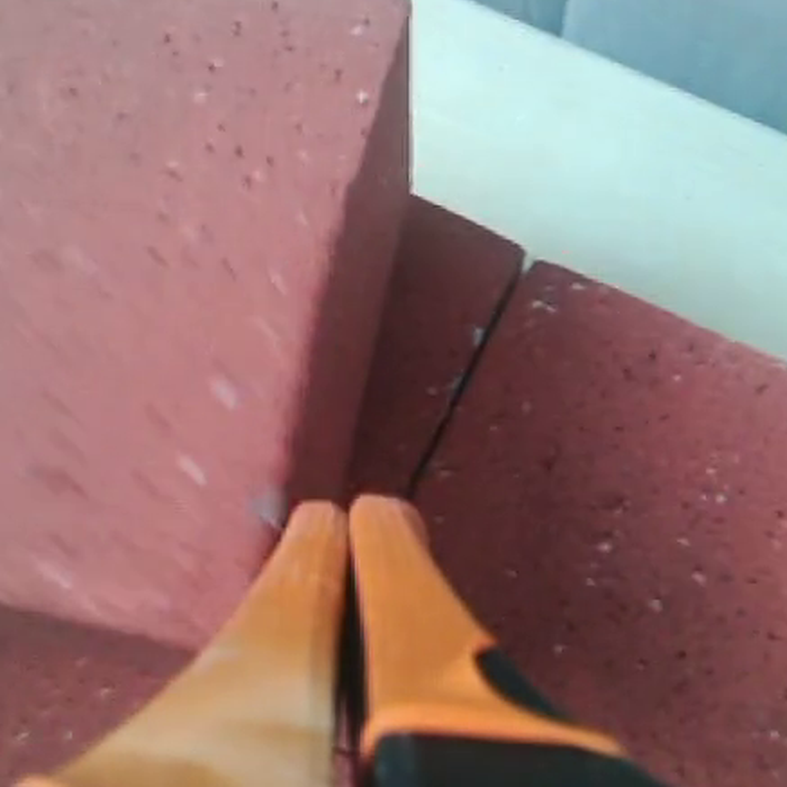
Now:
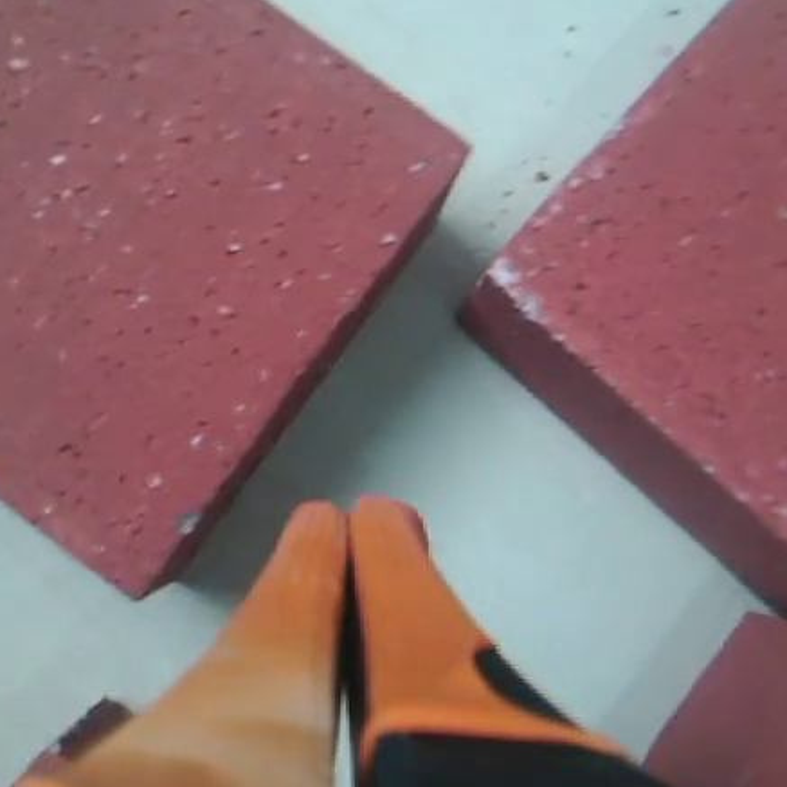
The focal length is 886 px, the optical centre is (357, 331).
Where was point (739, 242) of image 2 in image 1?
out of view
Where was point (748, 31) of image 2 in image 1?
out of view
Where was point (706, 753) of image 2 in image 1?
out of view
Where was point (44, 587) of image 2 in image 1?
out of view
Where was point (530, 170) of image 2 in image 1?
out of view
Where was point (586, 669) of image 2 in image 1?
out of view
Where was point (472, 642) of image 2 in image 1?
on the gripper
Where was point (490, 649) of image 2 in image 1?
on the gripper
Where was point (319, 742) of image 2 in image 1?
on the gripper
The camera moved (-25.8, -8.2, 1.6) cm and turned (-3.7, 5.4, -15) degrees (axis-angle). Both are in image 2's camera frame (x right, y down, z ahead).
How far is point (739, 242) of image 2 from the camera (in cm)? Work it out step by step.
In image 1: out of view, so can't triangulate
Depth by eye ≈ 19.6 cm
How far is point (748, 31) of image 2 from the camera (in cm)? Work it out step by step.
In image 1: out of view, so can't triangulate
Depth by eye ≈ 20.2 cm
